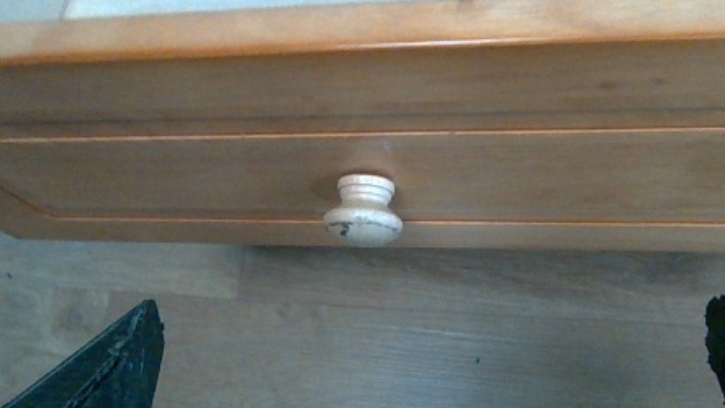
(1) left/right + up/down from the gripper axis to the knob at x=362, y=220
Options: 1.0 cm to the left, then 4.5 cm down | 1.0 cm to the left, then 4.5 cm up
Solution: 1.0 cm to the left, then 4.5 cm down
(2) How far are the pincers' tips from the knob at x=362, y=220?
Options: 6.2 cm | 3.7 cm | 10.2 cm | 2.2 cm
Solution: 10.2 cm
